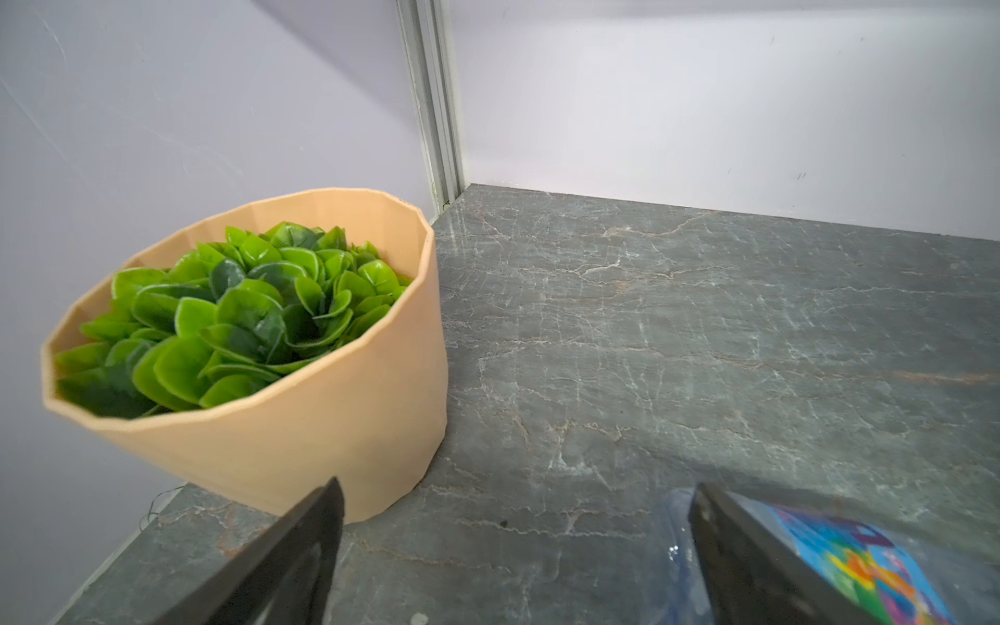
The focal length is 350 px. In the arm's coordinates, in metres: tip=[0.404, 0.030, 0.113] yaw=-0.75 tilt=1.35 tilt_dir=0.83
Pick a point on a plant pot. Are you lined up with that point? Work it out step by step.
Plant pot: pixel (349, 420)
Spot straight below the gripper: (514, 614)
Error right in the image ~ -0.053 m
Error up in the image ~ 0.032 m
Image right, in the arm's axes = (cos(yaw), sin(yaw)) = (cos(-0.75), sin(-0.75)) = (0.732, -0.682)
Image up, in the arm's axes = (-sin(yaw), cos(yaw)) = (0.682, 0.732)
Move = error right * image right + error up * image up = -0.053 * (0.732, -0.682) + 0.032 * (0.682, 0.732) = (-0.017, 0.060) m
Goal = tip + move = (0.404, 0.030) + (-0.017, 0.060) = (0.387, 0.090) m
Length of the move = sqrt((-0.017)**2 + 0.060**2) = 0.062 m
Lined up (within 0.02 m)? 0.062 >= 0.02, so no
